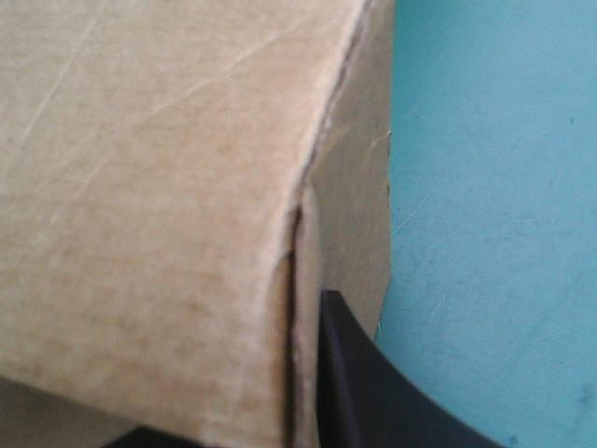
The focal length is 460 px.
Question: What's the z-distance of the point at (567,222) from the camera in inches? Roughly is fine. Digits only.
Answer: 9

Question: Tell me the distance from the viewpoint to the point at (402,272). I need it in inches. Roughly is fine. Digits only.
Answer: 10

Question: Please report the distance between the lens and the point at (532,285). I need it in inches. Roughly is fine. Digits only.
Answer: 9

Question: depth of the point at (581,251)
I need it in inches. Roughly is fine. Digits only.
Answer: 9

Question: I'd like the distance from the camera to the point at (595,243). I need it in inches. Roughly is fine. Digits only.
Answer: 9

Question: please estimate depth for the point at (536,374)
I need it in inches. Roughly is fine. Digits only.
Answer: 8

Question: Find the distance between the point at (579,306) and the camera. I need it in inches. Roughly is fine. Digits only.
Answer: 9

